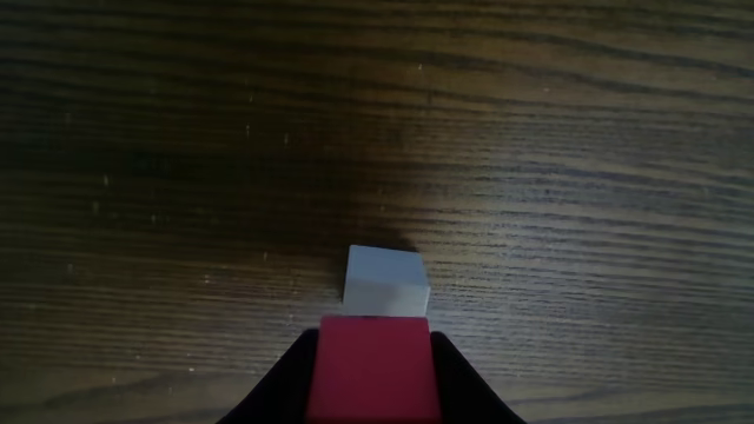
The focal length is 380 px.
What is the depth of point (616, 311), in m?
0.147
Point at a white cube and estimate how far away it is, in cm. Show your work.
Position in the image: (387, 283)
Endpoints: (346, 279), (429, 287)
Size in the image = √((429 - 346)² + (287 - 279)²) = 83 px
True size ≈ 2.5 cm
Distance from the camera = focal length × true size / size in the image = 380 × 2.5 / 83 = 11.4 cm
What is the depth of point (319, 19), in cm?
11.8
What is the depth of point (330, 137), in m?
0.128
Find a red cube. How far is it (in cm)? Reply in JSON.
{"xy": [376, 368], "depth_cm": 7.9}
